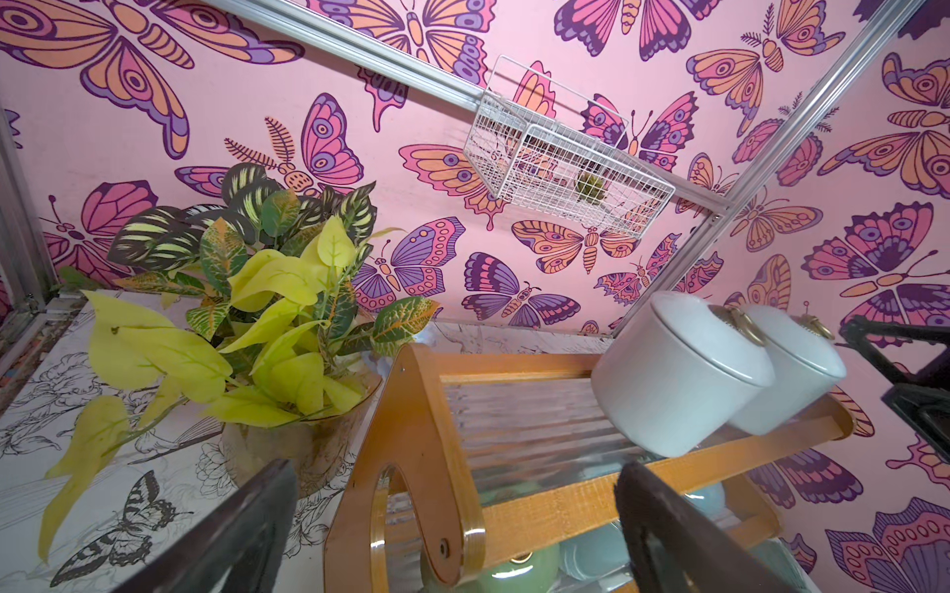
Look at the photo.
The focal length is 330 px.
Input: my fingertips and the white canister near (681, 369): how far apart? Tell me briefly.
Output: Distance from the claw tips to the white canister near (681, 369) is estimated at 15.1 cm.
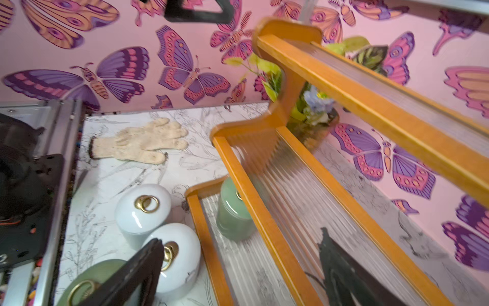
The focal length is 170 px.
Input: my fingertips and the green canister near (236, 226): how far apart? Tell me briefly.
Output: Distance from the claw tips to the green canister near (236, 226) is estimated at 18.3 cm.
